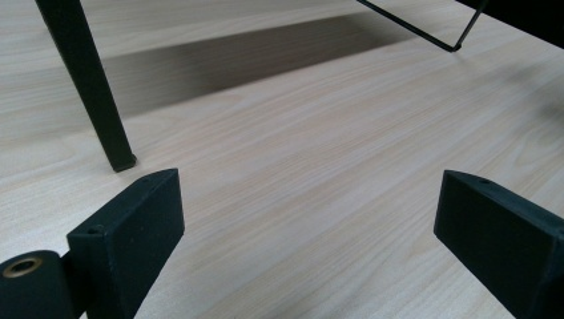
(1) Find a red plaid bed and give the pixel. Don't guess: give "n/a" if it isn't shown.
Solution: n/a
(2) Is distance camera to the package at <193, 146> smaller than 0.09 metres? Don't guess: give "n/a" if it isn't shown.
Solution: n/a
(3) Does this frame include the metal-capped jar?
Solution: No.
(4) Using depth, how far is the point at <334, 298> from the rack leg at <89, 85>? Use a full sentence. Don't guess: give "n/a" if it isn't shown.
Solution: A string stretched from the point at <334, 298> to the rack leg at <89, 85> would measure 0.22 metres.
